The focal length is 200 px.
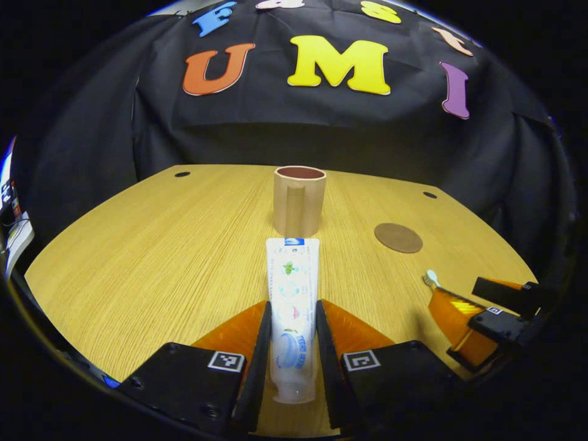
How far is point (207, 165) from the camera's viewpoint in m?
0.62

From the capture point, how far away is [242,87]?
502mm

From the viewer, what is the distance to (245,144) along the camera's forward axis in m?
0.61

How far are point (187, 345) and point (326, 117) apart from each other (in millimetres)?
674

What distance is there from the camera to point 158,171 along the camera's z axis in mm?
661

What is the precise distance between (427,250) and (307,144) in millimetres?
502

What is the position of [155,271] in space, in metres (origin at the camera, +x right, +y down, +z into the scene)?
(-0.168, 0.069, 0.187)

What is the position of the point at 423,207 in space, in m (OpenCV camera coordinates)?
(0.320, -0.039, 0.409)

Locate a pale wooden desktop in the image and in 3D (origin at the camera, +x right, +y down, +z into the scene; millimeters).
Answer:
(162, 245), at (-186, 39, 230)

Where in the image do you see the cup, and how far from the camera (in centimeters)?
(299, 200), 21.6 centimeters

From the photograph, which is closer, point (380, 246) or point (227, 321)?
point (227, 321)

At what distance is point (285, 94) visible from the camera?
50.9cm

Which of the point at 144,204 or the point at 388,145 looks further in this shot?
the point at 388,145

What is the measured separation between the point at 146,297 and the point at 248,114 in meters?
0.64

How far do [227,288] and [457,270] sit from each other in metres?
0.32

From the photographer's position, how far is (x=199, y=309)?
155 mm

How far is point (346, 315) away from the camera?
0.12m

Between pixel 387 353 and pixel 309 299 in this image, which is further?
pixel 309 299

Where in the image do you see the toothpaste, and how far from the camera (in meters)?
[291, 306], 0.126 meters

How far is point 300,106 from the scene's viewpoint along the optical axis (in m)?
0.53
